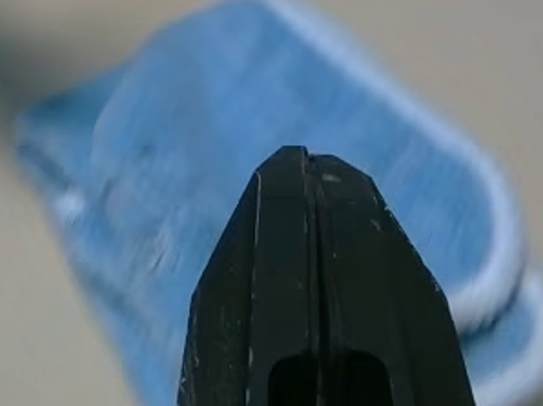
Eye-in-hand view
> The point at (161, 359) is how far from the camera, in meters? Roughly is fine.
0.20 meters
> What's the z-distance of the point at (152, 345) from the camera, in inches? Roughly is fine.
8 inches
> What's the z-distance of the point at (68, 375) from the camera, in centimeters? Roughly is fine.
20 centimeters
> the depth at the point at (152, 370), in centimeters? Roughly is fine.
20 centimeters
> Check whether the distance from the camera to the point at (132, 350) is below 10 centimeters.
no
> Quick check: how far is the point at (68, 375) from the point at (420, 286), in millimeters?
132 millimeters
